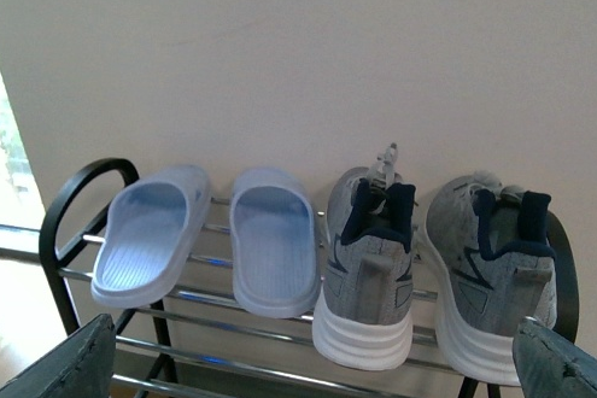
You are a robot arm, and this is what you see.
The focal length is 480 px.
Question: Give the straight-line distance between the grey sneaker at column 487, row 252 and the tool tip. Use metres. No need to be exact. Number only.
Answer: 0.29

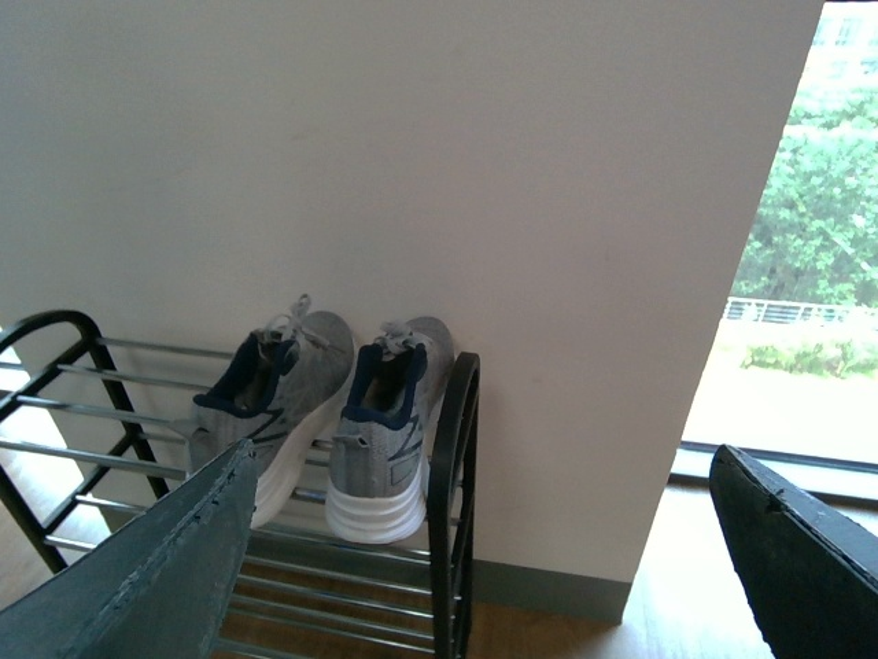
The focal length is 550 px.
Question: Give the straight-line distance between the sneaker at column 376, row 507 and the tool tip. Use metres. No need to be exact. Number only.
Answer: 0.37

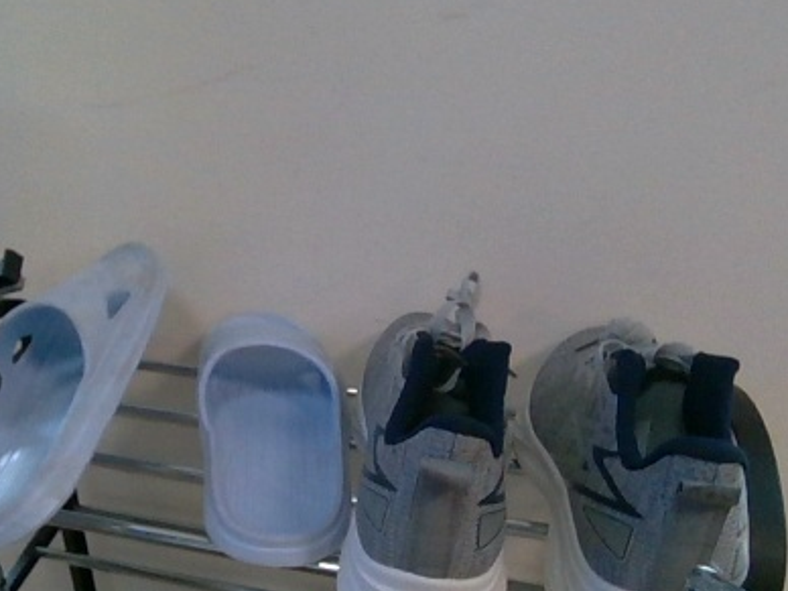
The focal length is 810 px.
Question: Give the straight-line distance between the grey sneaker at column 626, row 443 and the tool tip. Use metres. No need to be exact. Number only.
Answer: 0.30

